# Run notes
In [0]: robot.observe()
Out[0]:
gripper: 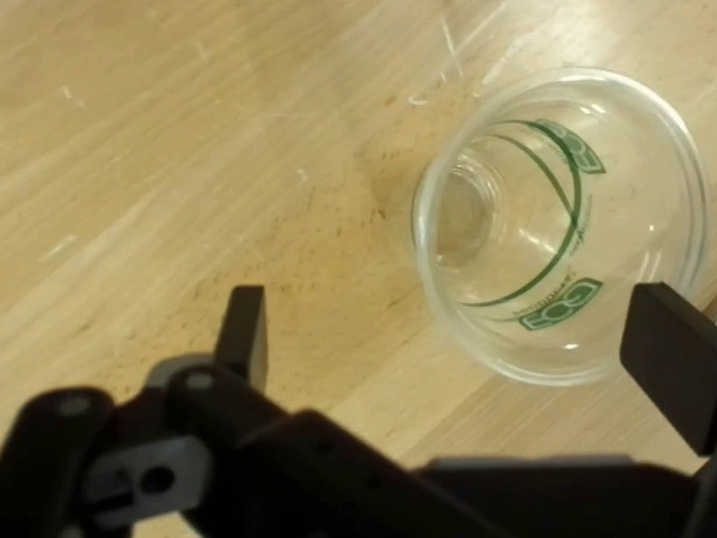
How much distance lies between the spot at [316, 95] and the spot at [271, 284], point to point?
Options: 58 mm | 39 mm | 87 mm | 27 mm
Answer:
87 mm
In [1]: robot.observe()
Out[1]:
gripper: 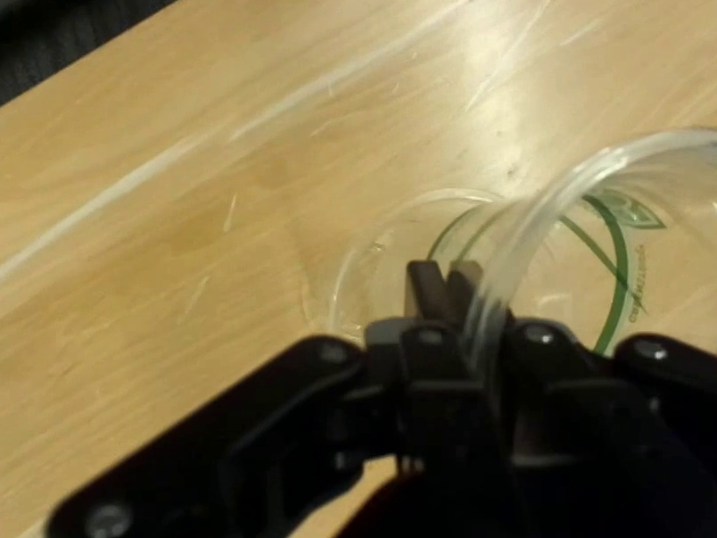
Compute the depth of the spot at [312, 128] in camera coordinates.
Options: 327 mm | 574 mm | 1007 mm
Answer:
327 mm
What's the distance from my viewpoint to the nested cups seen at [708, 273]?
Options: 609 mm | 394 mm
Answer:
394 mm
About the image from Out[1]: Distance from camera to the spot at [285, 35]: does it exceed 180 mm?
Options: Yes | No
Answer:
Yes
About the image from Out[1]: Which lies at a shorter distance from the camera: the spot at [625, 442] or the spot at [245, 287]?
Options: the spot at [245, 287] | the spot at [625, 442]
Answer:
the spot at [625, 442]
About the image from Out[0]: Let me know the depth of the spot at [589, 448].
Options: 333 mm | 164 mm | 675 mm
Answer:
333 mm
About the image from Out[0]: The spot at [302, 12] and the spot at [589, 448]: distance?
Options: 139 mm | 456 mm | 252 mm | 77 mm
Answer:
252 mm
